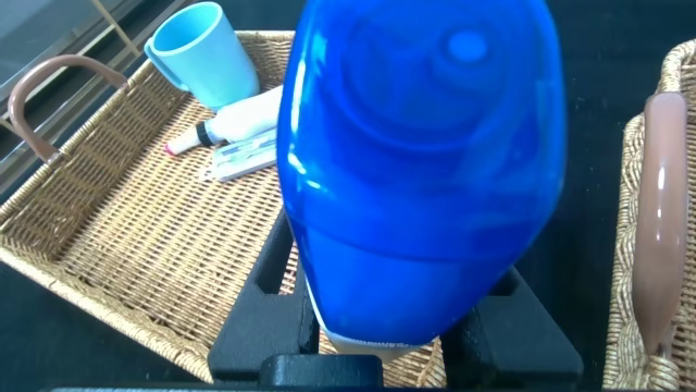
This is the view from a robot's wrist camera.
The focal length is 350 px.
- distance from camera to pixel x=113, y=29? A rough figure will do. Tell me briefly.
- Somewhere near 183 cm.
- distance from camera to pixel x=581, y=283? A rough figure will do. Tell me briefly.
- Somewhere near 23 cm.
- distance from camera to pixel x=50, y=108? A rough figure will do. Tell me briefly.
- Somewhere near 179 cm.
- distance from camera to pixel x=42, y=239? A rough figure will do. Tell me briefly.
- Somewhere near 34 cm.
- distance from camera to pixel x=274, y=129? A rough figure will do. Tell me briefly.
- Somewhere near 35 cm.
